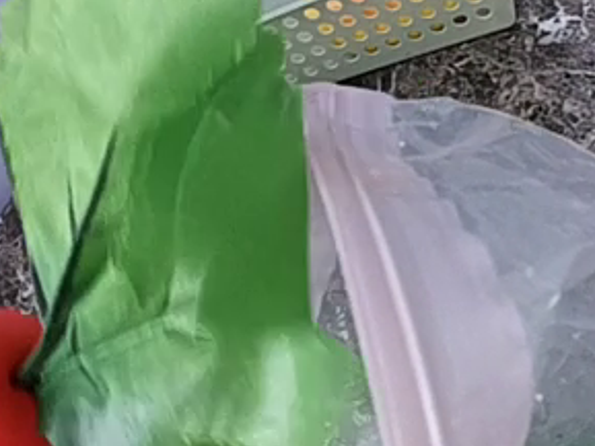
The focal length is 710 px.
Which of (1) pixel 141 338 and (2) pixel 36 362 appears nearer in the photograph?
(1) pixel 141 338

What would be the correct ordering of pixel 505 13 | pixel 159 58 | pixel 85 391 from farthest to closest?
1. pixel 505 13
2. pixel 85 391
3. pixel 159 58

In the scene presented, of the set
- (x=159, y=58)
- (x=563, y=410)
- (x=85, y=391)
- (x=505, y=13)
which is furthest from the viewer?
(x=505, y=13)

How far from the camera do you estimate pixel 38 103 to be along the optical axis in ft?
0.361

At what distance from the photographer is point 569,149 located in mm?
345

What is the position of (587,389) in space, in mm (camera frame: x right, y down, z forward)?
(122, 72, 276)

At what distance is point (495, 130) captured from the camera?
370 millimetres

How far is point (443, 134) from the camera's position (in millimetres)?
381

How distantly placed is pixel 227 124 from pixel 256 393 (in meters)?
0.038

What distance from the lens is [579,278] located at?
0.986ft

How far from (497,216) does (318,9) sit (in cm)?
15.9

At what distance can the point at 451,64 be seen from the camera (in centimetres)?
41.6

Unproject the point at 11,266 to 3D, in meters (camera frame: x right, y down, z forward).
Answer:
(-0.255, 0.038, 0.595)

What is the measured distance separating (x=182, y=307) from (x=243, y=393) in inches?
0.59

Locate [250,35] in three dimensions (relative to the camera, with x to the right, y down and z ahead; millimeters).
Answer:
(-7, -27, 99)

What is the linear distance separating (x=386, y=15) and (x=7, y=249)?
0.409m

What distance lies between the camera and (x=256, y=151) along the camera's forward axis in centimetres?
10.1

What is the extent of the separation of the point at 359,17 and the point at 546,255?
17.9 centimetres

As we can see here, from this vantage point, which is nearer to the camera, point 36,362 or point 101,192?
point 101,192

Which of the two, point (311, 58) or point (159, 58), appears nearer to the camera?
point (159, 58)

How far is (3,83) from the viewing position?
0.376 ft

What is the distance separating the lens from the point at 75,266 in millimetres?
113

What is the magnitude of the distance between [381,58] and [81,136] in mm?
352
